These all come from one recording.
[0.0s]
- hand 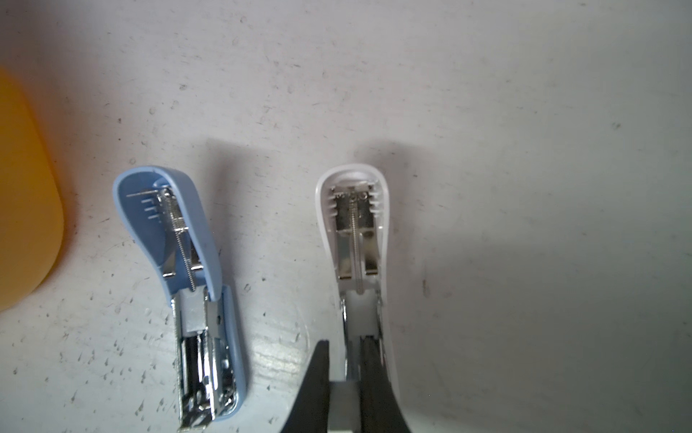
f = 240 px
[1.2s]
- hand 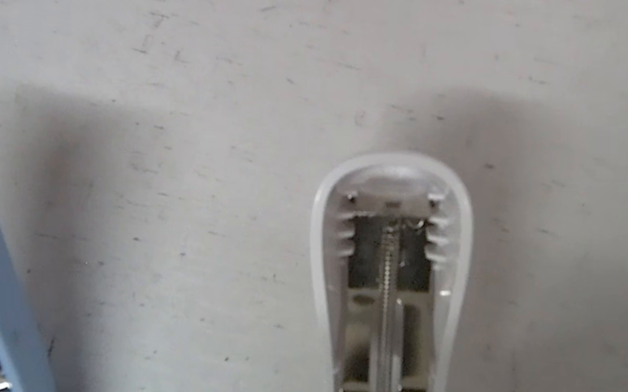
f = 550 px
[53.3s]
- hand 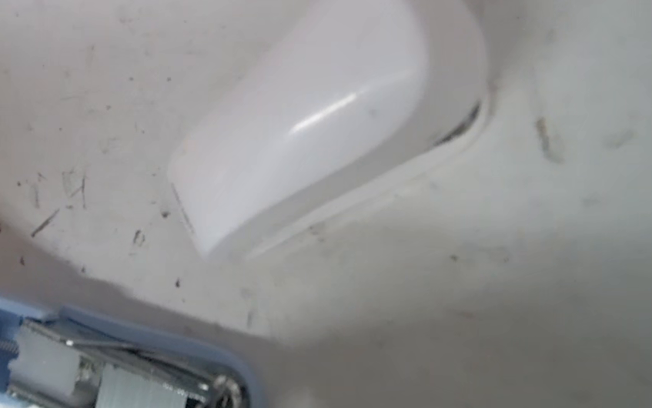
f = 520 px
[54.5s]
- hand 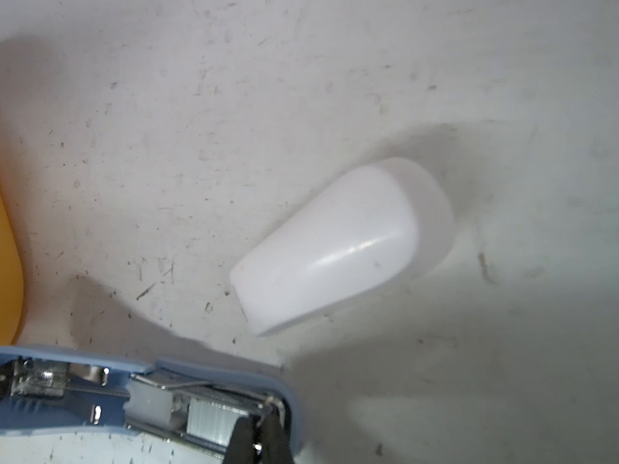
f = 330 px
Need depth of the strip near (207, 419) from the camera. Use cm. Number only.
10.0
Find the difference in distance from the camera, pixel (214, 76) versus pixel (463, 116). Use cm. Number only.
2.4
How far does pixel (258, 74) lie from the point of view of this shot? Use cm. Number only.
12.4
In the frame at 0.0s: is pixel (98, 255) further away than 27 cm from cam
no
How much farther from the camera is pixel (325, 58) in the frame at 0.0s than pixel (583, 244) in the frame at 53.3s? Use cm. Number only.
3.0
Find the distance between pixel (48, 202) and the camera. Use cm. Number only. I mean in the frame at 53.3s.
12.9
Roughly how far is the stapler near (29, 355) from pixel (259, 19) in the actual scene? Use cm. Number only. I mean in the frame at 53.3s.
9.1
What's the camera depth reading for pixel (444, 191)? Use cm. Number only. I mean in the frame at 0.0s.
12.4
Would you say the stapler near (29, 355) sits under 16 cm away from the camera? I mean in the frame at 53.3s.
yes
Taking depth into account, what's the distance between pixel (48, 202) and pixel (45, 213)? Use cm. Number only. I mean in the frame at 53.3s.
0.3
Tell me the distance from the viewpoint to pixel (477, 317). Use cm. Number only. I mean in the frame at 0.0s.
11.7
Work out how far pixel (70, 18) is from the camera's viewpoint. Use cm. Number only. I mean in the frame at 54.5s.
15.9
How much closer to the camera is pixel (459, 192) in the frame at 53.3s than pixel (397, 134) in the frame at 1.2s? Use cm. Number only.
2.0
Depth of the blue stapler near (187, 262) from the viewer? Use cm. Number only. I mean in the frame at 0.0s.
11.0
